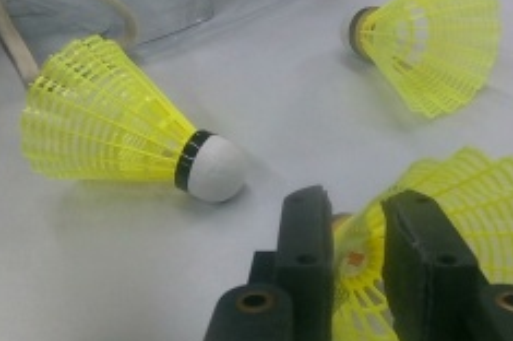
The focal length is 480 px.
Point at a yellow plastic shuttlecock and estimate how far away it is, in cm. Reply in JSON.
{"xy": [428, 38], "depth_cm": 23.7}
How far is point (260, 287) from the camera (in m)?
0.075
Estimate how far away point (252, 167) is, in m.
0.214
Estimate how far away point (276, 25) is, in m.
0.304
